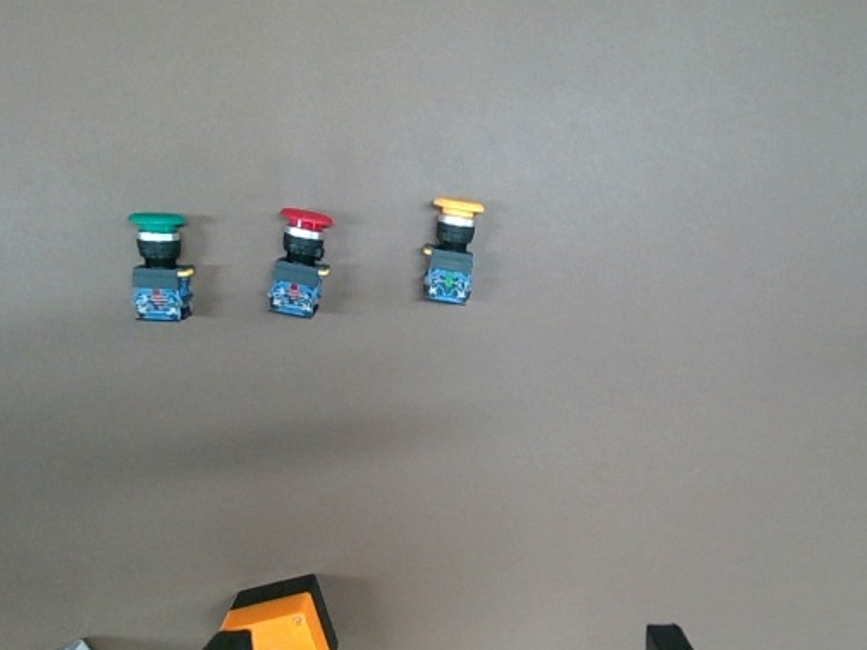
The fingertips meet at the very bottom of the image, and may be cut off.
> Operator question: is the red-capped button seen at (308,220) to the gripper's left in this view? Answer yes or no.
Yes
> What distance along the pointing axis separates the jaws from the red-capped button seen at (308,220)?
13.5 inches
